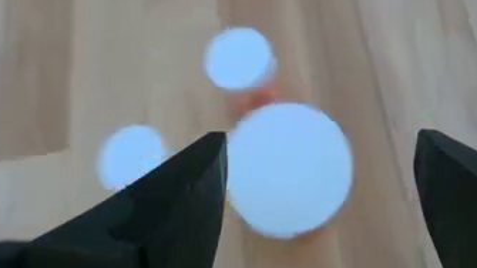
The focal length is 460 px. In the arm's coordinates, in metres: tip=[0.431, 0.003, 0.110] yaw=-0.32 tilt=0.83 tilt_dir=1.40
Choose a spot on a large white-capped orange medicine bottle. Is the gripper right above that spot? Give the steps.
Large white-capped orange medicine bottle: pixel (289, 167)
Spot straight below the gripper: (333, 190)
Offset right in the picture ≈ -0.014 m
Offset up in the picture ≈ 0.008 m
Picture right, in the arm's axes = (cos(yaw), sin(yaw)) = (cos(-0.32), sin(-0.32)) = (0.949, -0.315)
Picture up, in the arm's axes = (-sin(yaw), cos(yaw)) = (0.315, 0.949)
Move = offset right × picture right + offset up × picture up = -0.014 × (0.949, -0.315) + 0.008 × (0.315, 0.949) = (-0.011, 0.012) m
Goal = tip + move = (0.431, 0.003) + (-0.011, 0.012) = (0.420, 0.015) m
Length of the move = √((-0.011)² + 0.012²) = 0.016 m
Lined up (within 0.02 m)? 0.016 < 0.02, so yes
